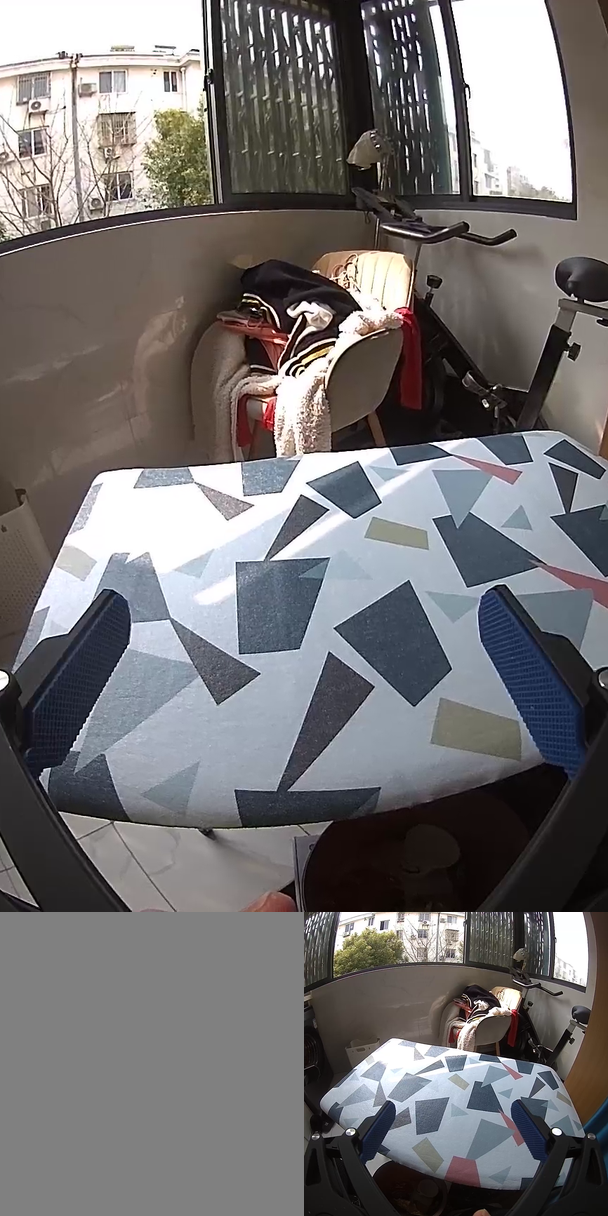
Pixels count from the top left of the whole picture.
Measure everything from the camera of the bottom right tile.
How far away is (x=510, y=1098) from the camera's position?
1.551 feet

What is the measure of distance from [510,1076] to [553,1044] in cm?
100.4

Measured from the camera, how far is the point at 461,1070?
0.600 metres

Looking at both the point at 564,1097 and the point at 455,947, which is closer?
the point at 564,1097

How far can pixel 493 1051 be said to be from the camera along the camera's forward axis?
1.374 metres

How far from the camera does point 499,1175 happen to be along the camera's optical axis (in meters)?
0.252

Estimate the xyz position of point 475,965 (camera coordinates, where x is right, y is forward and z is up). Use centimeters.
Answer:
(22.1, 128.7, 106.7)

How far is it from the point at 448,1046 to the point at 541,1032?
1017 mm

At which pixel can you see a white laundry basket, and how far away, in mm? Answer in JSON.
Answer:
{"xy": [360, 1050], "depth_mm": 1048}

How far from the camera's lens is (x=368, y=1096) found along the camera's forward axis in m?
0.436

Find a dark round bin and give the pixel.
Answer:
[411, 1190]

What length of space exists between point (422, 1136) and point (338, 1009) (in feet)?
4.469

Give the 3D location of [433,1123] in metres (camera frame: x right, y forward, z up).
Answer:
(-0.063, 0.383, -0.168)

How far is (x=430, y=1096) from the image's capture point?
468 mm

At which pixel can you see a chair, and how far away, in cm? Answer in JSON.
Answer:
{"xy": [490, 1026], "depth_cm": 100.8}

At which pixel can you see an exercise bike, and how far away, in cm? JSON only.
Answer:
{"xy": [560, 1043], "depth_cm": 88.6}

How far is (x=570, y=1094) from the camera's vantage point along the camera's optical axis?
59.1 centimetres

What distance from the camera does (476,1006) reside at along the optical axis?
1.077 metres

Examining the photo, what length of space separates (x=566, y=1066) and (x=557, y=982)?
856mm

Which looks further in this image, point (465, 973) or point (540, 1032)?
point (540, 1032)

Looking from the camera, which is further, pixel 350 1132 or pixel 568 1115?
pixel 568 1115

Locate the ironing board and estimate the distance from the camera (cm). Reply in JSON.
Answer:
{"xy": [444, 1098], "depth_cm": 46.3}
